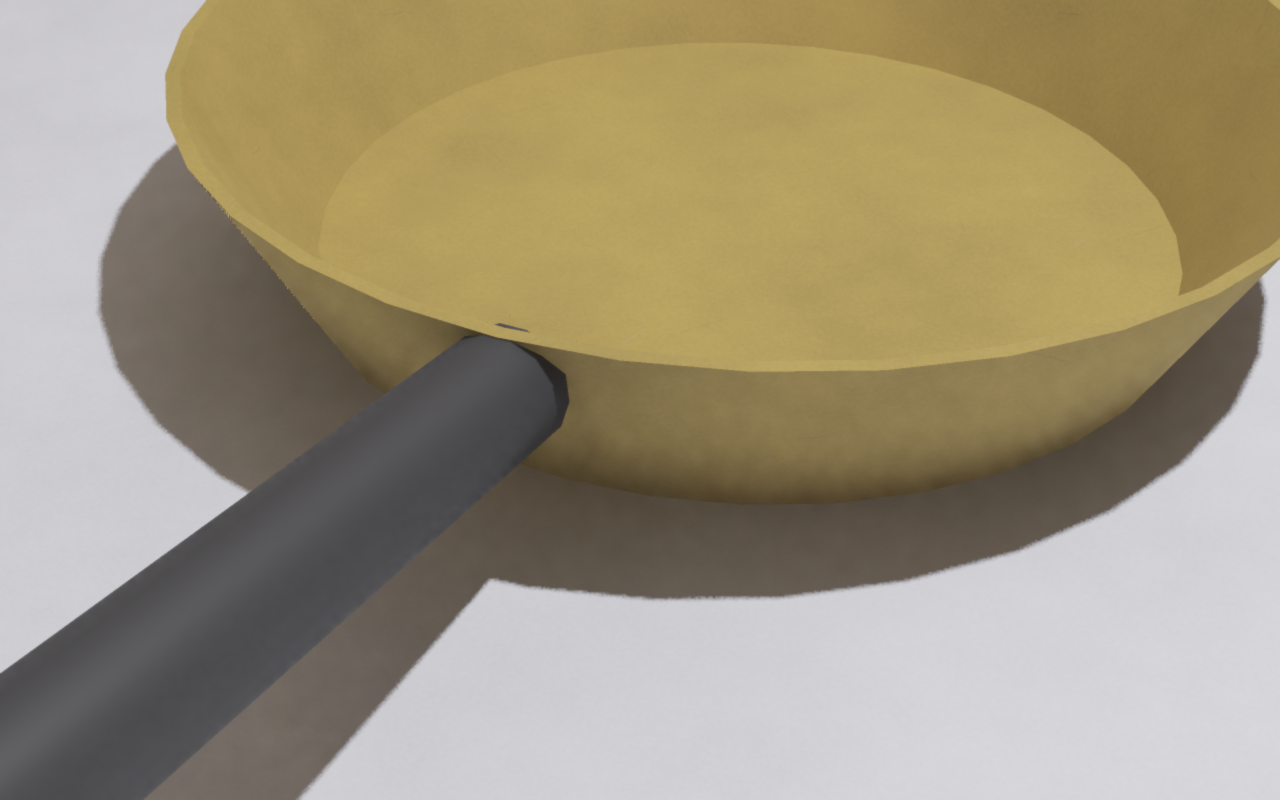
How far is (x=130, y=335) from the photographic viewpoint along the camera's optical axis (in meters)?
0.393

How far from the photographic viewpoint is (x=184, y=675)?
8.92 inches

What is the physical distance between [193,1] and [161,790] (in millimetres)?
296

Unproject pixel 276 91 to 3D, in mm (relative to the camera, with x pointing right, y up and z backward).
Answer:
(-80, 68, -427)

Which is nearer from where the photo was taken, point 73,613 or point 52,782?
point 52,782

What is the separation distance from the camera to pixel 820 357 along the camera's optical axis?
1.251 ft

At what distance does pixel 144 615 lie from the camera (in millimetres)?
229

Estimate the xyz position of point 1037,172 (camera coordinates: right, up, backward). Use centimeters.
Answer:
(9.1, 5.2, -44.5)

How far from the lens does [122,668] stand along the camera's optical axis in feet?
0.724

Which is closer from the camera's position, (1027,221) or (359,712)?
(359,712)

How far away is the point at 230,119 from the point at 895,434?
16.2 cm

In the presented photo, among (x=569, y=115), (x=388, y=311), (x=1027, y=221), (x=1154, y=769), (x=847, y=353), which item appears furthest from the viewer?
(x=569, y=115)

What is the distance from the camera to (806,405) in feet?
1.032

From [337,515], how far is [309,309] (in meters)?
0.109

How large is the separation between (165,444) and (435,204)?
95mm

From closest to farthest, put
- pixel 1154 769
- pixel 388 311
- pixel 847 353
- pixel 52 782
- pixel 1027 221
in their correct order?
1. pixel 52 782
2. pixel 1154 769
3. pixel 388 311
4. pixel 847 353
5. pixel 1027 221

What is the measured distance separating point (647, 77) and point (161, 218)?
0.127m

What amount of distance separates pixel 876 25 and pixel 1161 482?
182 mm

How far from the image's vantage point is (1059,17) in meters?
0.471

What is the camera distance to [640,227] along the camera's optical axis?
42.3cm

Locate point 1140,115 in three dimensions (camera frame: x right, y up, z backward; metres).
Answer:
(0.116, 0.066, -0.449)

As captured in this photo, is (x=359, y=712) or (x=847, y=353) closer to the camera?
(x=359, y=712)

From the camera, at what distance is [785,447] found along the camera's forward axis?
328mm
